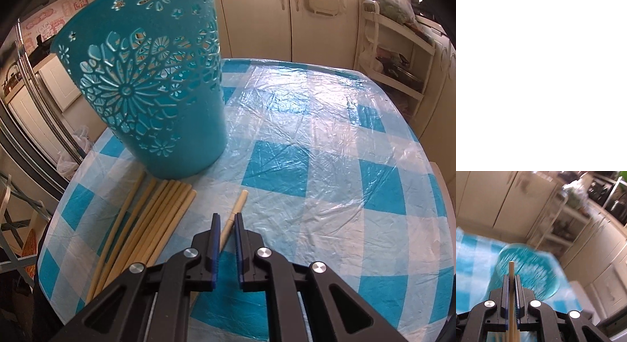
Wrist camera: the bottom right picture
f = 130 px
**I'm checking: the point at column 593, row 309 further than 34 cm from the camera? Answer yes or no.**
Yes

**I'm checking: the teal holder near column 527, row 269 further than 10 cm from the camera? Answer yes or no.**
Yes

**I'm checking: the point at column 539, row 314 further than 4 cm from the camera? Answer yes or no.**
Yes

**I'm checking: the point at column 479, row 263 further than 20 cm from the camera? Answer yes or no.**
Yes

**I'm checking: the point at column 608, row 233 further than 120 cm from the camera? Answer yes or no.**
No

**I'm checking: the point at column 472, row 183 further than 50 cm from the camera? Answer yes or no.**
Yes

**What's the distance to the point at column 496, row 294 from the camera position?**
Approx. 9.4 cm

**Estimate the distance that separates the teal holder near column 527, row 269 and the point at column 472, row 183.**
Approx. 95.6 cm

